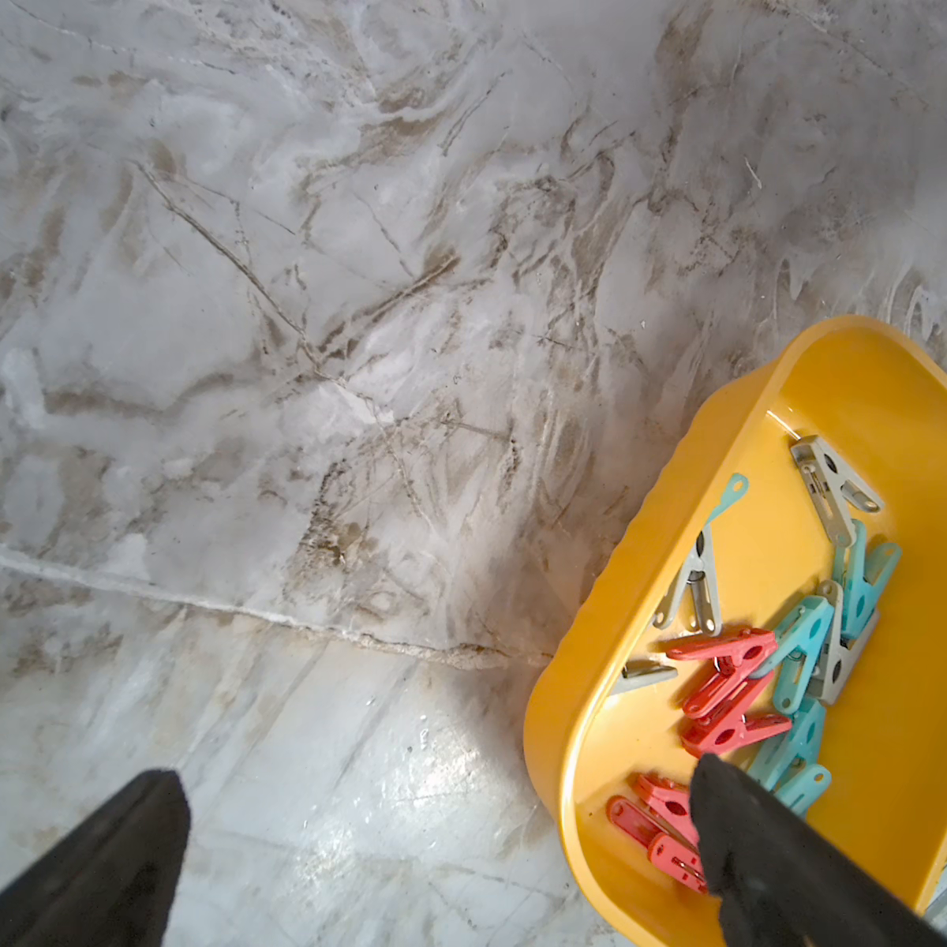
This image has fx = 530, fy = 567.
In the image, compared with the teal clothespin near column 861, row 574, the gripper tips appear lower.
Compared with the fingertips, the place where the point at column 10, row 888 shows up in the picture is lower.
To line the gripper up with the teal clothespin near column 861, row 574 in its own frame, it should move 22 cm to the right and 7 cm down.
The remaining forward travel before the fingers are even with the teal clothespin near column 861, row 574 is 16 cm.
